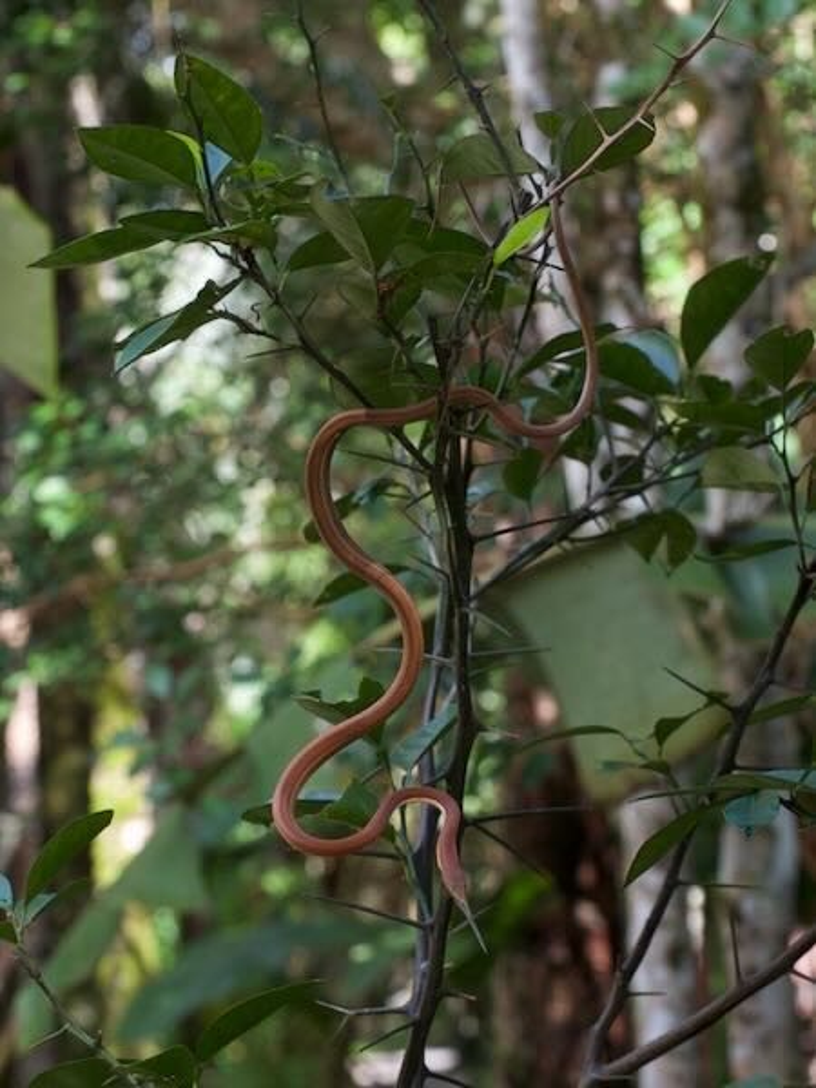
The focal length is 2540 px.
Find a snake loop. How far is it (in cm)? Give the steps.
Pixel: (403, 606)
Endpoints: (332, 856), (555, 204)
Size in the image = √((555 − 332)² + (856 − 204)²) = 689 px
True size ≈ 42.3 cm
Depth = focal length × true size / size in the image = 2540 × 42.3 / 689 = 155.9 cm
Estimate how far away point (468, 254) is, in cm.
153.9
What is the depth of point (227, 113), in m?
1.524
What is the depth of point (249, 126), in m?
1.529
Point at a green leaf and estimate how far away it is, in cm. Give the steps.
Pixel: (97, 247)
Endpoints: (31, 265), (160, 238)
Size in the image = √((160 − 31)² + (265 − 238)²) = 132 px
True size ≈ 7.9 cm
Depth = focal length × true size / size in the image = 2540 × 7.9 / 132 = 152.0 cm
